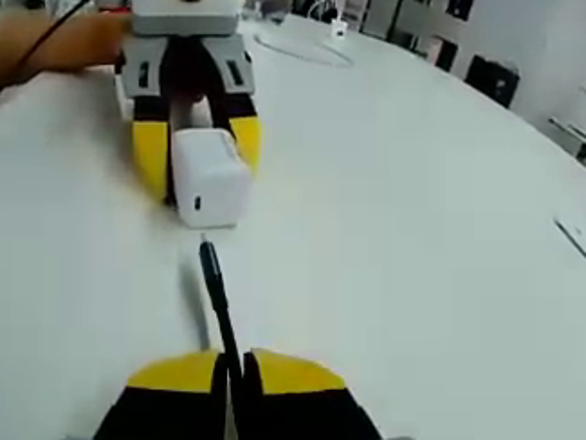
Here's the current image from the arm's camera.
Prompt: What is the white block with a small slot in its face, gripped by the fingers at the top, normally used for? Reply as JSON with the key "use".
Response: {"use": "supplying power from a wall outlet to charge devices through a cable"}

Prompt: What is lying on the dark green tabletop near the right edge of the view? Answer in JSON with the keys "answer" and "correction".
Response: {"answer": "a thin dark object, only partly in view", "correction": "the tabletop is white, not dark green"}

Prompt: Guess how far pixel (493, 107) is from the lens. Use cm.
Response: The depth is 100.2 cm.

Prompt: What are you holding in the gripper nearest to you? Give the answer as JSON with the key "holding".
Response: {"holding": "a black cable with a metal-tipped plug"}

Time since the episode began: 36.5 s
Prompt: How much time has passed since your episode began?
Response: 36.5 seconds

